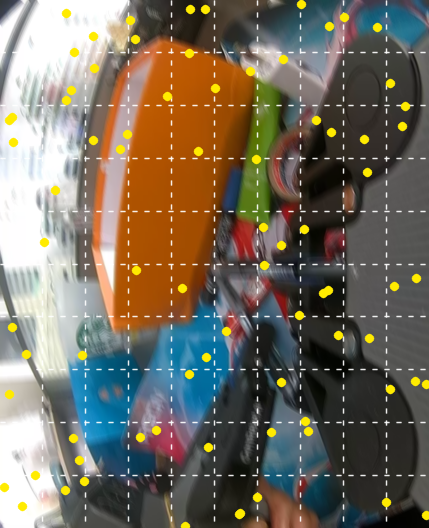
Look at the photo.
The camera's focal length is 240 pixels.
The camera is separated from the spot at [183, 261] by 24.1 cm.
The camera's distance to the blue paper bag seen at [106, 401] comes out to 46.6 cm.
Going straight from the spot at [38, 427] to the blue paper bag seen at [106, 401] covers 62.7 cm.
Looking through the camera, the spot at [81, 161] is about 40.4 cm away.
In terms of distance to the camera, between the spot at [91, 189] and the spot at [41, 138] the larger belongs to the spot at [91, 189].
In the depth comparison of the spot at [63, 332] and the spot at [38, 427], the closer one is the spot at [63, 332].
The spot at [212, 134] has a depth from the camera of 17.8 cm.
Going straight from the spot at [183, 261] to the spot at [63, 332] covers 23.8 cm.
